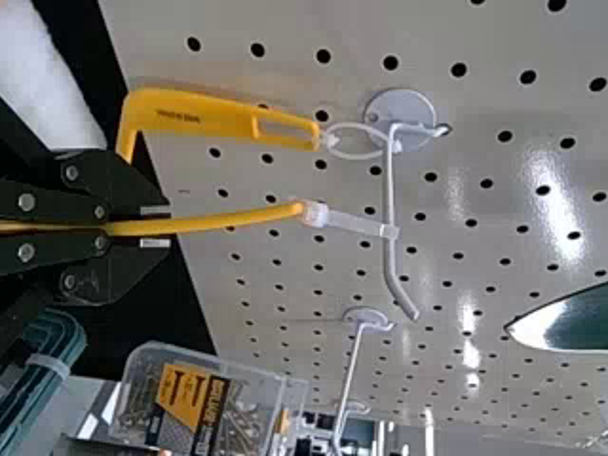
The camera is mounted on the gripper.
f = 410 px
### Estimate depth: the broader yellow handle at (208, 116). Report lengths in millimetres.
196

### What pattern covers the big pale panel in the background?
Rows of round dark holes

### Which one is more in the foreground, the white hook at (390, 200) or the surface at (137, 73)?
white hook at (390, 200)

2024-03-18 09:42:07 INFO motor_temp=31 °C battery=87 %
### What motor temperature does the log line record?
The log line records a motor temperature of 31 °C.

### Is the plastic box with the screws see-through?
Yes, the box is clear plastic.

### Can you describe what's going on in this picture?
A black gripper at the left edge is holding a thin yellow piece in front of a pale pegboard. Yellow and white items are attached to a metal hook on the board, and another hook sits further along. A clear plastic box of screws is near the bottom, and part of a green object shows at the right.

